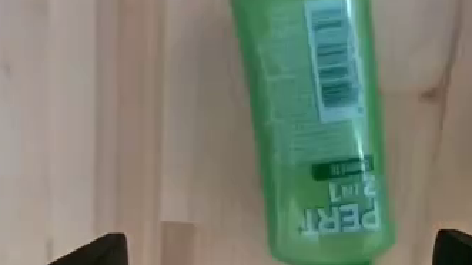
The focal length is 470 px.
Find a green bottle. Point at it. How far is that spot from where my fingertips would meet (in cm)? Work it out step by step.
Where the fingertips would meet: at (292, 257), depth ≈ 10.9 cm
Green bottle: at (301, 9), depth ≈ 11.5 cm
Ahead = object depth - fingertip depth = 11.5 - 10.9 = 0.6 cm
Right of the fingertips ≈ 0.3 cm
Down from the fingertips ≈ -6.0 cm
Distance = sqrt(ahead^2 + right^2 + down^2) = sqrt(0.6^2 + 0.3^2 + (-6.0)^2) = 6.0 cm
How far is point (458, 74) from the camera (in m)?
0.135
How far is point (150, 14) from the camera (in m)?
0.153
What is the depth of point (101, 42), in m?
0.158
